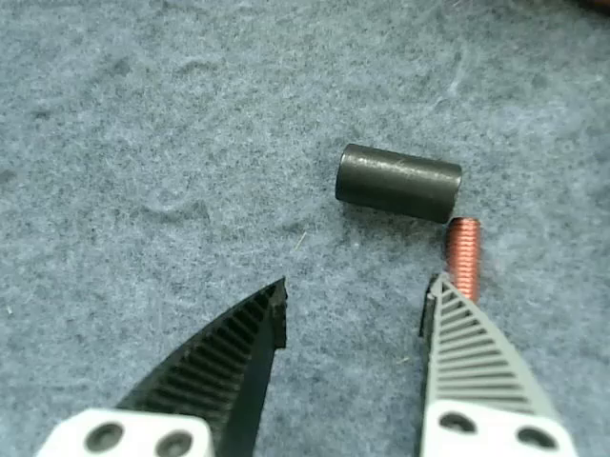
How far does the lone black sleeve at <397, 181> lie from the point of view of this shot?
Looks like 123 mm.
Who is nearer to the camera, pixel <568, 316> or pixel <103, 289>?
Pixel <568, 316> is closer to the camera.
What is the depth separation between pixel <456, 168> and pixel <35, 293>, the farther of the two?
Around 35 mm, I think.
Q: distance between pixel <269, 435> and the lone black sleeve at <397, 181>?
It's about 89 mm.
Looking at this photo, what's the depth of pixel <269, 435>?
The camera is 137 mm from pixel <269, 435>.
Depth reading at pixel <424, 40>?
It's roughly 142 mm from the lens.
